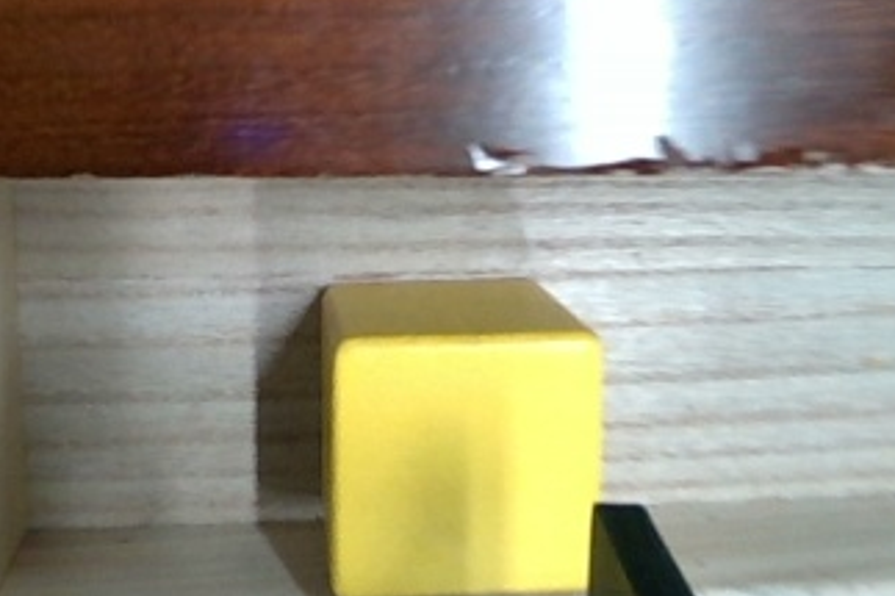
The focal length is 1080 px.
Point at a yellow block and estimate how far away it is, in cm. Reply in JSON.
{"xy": [464, 386], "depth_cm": 19.4}
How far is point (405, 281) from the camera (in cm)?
23.9
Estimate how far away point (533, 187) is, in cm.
24.0
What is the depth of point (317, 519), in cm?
24.1
